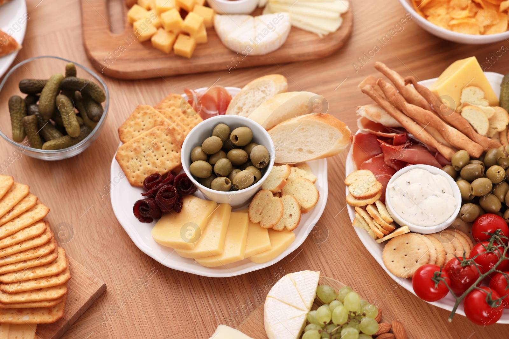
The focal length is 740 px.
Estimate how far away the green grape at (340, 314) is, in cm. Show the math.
Edge pixels: (340, 304), (340, 324)
True size ≈ 2.1 cm
Size in pixels = 324 - 304 = 20 px
Depth = focal length × true size / size in pixels = 740 × 2.1 / 20 = 77.7 cm
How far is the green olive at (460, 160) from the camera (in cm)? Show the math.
Edge pixels: (452, 165), (468, 153)
True size ≈ 2.3 cm
Size in pixels = √((468 - 452)² + (165 - 153)²) = 20 px
Depth = focal length × true size / size in pixels = 740 × 2.3 / 20 = 85.1 cm
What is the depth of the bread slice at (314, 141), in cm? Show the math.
Edge pixels: (274, 147), (349, 129)
True size ≈ 9.0 cm
Size in pixels = √((349 - 274)² + (147 - 129)²) = 77 px
Depth = focal length × true size / size in pixels = 740 × 9.0 / 77 = 86.5 cm
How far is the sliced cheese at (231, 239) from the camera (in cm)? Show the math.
Edge pixels: (247, 213), (206, 266)
True size ≈ 7.4 cm
Size in pixels = √((247 - 206)² + (266 - 213)²) = 67 px
Depth = focal length × true size / size in pixels = 740 × 7.4 / 67 = 81.7 cm
